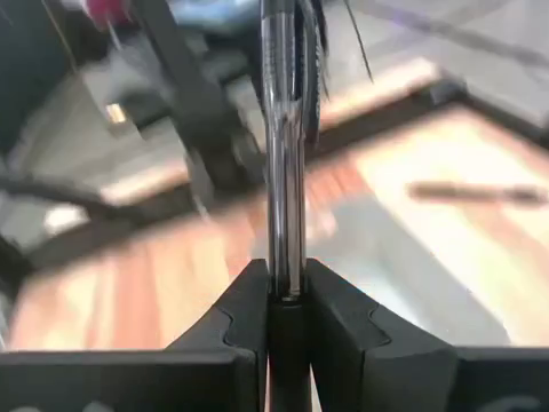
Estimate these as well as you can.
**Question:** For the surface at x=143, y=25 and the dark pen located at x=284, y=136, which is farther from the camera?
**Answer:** surface at x=143, y=25

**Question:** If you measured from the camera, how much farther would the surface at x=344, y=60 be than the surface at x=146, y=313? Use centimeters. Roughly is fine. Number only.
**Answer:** 251

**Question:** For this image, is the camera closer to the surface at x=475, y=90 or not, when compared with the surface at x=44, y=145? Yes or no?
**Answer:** Yes

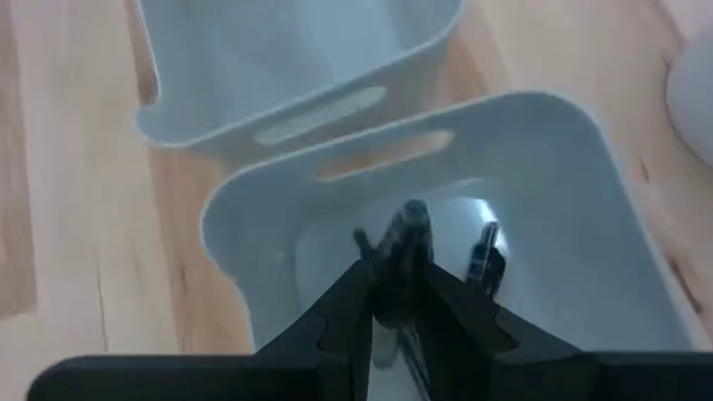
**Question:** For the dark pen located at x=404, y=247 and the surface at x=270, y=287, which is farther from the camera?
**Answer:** surface at x=270, y=287

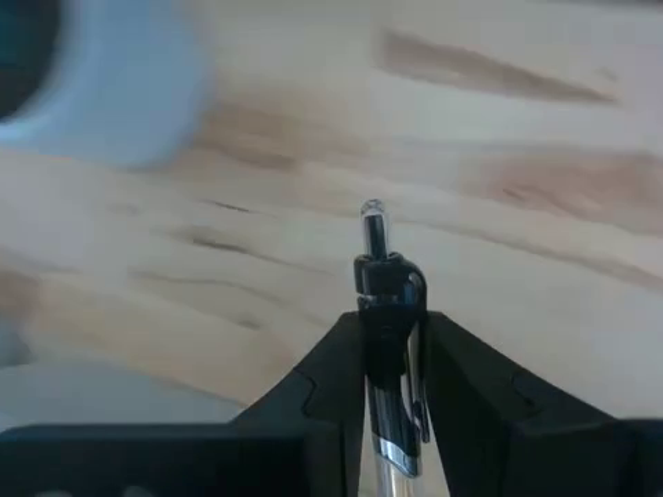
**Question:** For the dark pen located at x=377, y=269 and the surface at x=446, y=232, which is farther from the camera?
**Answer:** surface at x=446, y=232

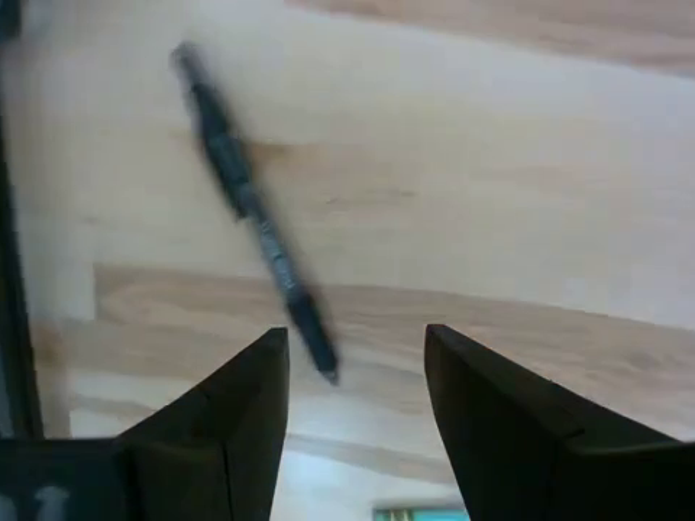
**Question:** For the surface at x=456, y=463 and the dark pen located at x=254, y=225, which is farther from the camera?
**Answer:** dark pen located at x=254, y=225

